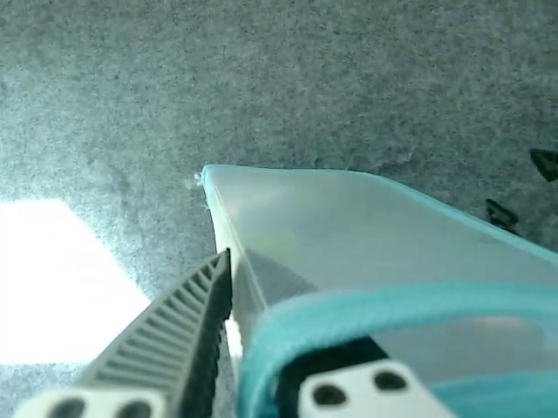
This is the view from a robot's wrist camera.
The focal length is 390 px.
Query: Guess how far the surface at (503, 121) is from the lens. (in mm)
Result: 312 mm.
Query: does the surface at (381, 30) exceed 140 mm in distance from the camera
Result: Yes.
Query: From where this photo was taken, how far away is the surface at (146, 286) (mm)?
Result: 322 mm.
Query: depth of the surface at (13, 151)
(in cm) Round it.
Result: 35 cm.
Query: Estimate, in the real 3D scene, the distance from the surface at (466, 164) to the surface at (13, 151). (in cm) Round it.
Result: 39 cm.
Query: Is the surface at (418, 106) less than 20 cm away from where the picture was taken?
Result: No.
